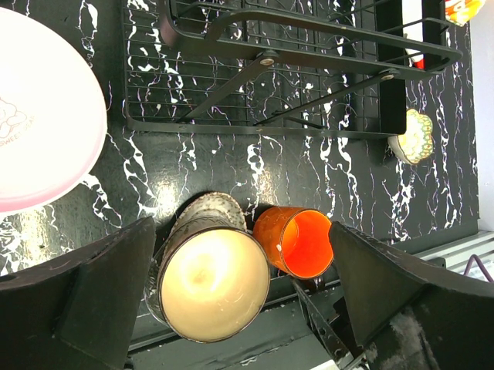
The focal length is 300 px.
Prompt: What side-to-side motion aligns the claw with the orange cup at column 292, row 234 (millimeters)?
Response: Looks like 66mm right.

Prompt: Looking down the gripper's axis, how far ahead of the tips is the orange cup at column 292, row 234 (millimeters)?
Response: 154mm along the approach axis.

